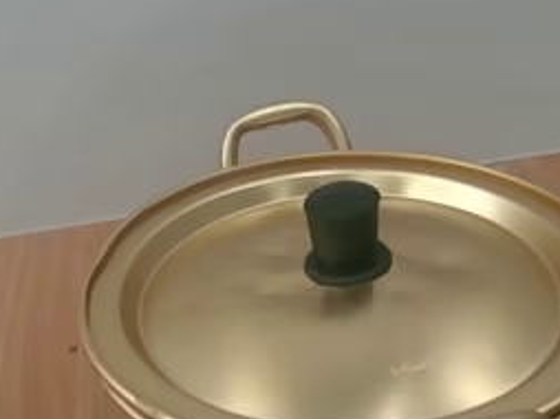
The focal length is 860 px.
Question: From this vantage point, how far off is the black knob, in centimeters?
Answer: 25.7 cm

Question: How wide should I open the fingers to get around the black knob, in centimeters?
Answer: 2.1 cm

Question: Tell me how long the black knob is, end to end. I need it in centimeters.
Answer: 3.2 cm

